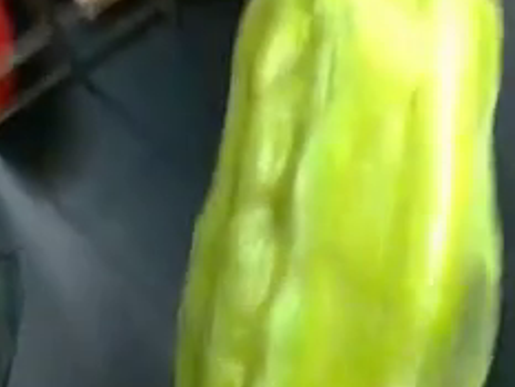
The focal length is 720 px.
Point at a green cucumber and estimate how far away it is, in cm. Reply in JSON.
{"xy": [348, 228], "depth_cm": 10.3}
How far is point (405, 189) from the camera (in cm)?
10.4
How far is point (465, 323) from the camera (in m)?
0.108
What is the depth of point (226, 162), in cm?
11.7
